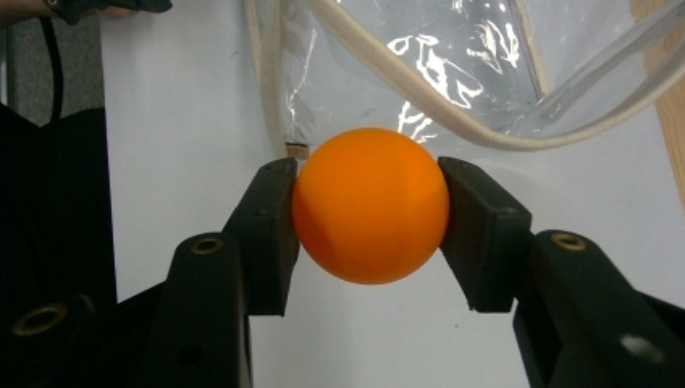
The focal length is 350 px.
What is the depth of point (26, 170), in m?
0.44
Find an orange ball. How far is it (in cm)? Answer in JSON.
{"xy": [370, 202], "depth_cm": 8.7}
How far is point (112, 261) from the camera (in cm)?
42.7
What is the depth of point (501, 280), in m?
0.08
